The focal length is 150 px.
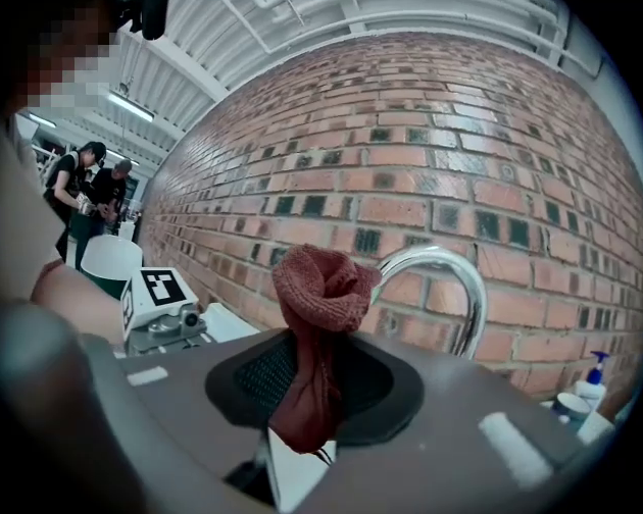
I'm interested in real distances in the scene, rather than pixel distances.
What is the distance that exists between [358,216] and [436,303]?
0.625 ft

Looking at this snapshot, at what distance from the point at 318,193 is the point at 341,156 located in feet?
0.330

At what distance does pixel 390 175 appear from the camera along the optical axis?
0.253 meters

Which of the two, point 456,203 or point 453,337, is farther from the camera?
point 456,203

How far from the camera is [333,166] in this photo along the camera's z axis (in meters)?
0.305

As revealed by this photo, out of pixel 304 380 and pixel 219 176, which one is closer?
pixel 304 380

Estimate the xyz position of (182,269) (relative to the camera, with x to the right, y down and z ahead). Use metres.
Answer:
(-0.609, 0.059, 0.538)

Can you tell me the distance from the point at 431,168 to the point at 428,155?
3.3 centimetres

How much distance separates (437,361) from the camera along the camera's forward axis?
0.053 metres

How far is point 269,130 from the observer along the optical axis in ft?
1.440

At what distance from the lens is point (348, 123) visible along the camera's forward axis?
0.310 meters

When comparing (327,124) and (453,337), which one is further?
(327,124)

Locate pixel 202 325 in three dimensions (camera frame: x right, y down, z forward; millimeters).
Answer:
(-159, 93, 167)

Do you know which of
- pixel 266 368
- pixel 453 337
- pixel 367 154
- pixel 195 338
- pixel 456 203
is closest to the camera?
pixel 266 368

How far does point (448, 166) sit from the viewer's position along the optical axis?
210 millimetres

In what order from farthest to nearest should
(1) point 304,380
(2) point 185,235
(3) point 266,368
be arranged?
1. (2) point 185,235
2. (1) point 304,380
3. (3) point 266,368

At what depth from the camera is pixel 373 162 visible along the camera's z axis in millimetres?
270

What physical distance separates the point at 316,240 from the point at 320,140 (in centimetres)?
26.6

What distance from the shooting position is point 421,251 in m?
0.139

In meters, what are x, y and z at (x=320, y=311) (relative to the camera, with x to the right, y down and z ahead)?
(0.000, 0.027, 0.074)

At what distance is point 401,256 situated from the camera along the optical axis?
0.146m

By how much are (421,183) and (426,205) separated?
45 millimetres

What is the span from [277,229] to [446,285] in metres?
0.338
